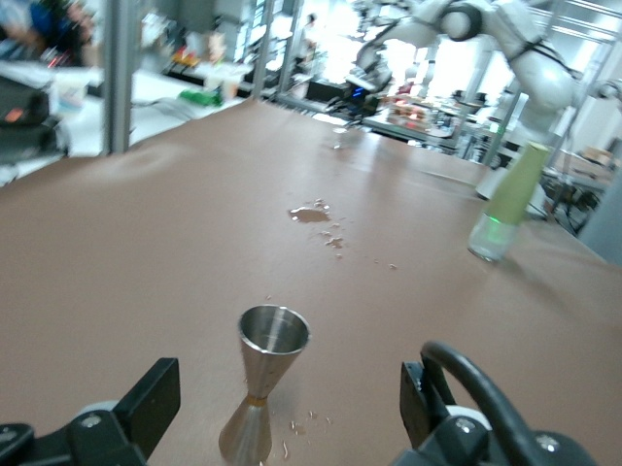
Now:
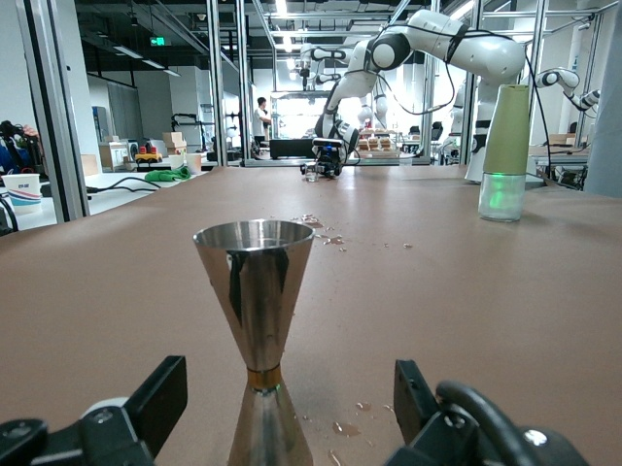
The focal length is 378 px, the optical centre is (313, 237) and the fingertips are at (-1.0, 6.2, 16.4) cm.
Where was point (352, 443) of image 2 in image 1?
[298, 439]
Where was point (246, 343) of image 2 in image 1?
[252, 385]
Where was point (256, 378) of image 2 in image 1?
[252, 400]
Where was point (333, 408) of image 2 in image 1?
[293, 410]
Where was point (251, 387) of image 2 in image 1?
[247, 403]
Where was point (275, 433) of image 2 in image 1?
[254, 432]
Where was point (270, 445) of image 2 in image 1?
[249, 437]
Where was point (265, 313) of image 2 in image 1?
[268, 376]
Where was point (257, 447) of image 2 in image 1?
[241, 436]
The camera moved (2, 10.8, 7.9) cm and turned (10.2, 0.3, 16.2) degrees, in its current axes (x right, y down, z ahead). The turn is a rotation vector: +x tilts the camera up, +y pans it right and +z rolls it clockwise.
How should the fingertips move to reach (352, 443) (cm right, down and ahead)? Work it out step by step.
Match in image 1: (298, 439)
Lens distortion: small
Corrected for the turn = (298, 439) rotated by (-10.2, -0.3, -16.2) degrees = (368, 531)
Shift in y = 531 − 443 = 88 px
Pixels from centre = 531 − 237 = 294 px
Depth = (focal length × move down − pixels from centre × move ahead) ÷ shift = (378 × 10.8 − 294 × 7.9) ÷ 88 = (4082.4 − 2322.6) ÷ 88 = 1759.8 ÷ 88 = 20.0 cm
Right of the camera = (x − centre x) × depth ÷ focal length = (352 − 313) × 20.0 ÷ 378 = 2.1 cm
Down from the camera = (y − centre y) × depth ÷ focal length = (443 − 237) × 20.0 ÷ 378 = 10.9 cm
From the fingertips = (right, down, depth) − fingertips = (2.1, 10.9, 20.0) − (-1.0, 6.2, 16.4) = (3.1, 4.7, 3.6) cm
Is that point where the fingertips would close? no
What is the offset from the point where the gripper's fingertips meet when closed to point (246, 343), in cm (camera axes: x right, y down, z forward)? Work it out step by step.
Match in image 1: (252, 385)
Lens distortion: small
Corrected for the turn = (252, 385) rotated by (-10.2, -0.3, -16.2) degrees = (302, 482)
Shift in y = 482 − 343 = 139 px
Pixels from centre = 482 − 237 = 245 px
Depth = (focal length × move down − pixels from centre × move ahead) ÷ shift = (378 × 10.8 − 245 × 7.9) ÷ 139 = (4082.4 − 1935.5) ÷ 139 = 2146.9 ÷ 139 = 15.4 cm
Right of the camera = (x − centre x) × depth ÷ focal length = (246 − 313) × 15.4 ÷ 378 = -2.7 cm
Down from the camera = (y − centre y) × depth ÷ focal length = (343 − 237) × 15.4 ÷ 378 = 4.3 cm
From the fingertips = (right, down, depth) − fingertips = (-2.7, 4.3, 15.4) − (-1.0, 6.2, 16.4) = (-1.7, -1.9, -1.0) cm
Is that point where the fingertips would close? no
